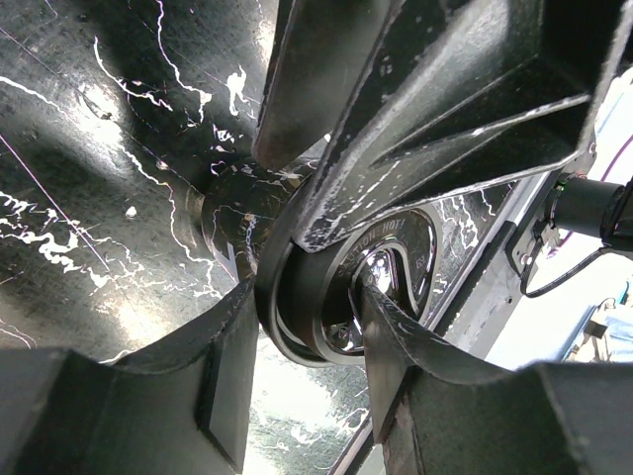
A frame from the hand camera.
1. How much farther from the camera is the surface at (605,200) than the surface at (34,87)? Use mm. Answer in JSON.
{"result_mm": 259}
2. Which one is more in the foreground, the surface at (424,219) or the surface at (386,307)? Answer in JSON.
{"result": "surface at (386,307)"}
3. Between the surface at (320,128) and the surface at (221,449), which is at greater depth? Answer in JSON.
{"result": "surface at (320,128)"}
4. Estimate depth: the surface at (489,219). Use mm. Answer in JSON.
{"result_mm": 399}
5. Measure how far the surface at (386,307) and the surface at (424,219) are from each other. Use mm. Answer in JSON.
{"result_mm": 48}
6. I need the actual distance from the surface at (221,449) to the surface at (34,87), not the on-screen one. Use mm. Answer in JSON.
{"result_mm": 157}
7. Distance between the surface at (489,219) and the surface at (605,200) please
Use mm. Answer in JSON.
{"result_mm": 134}
